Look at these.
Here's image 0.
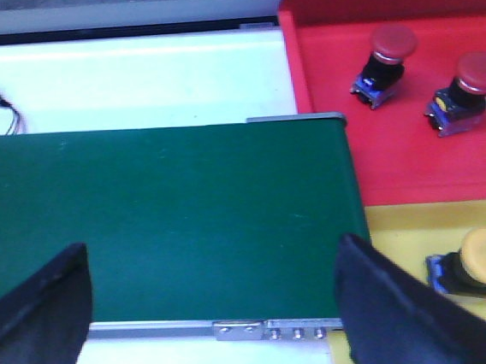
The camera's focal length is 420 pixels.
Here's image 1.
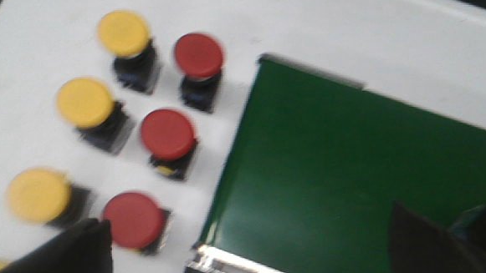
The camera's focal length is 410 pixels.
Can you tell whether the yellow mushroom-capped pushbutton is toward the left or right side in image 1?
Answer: left
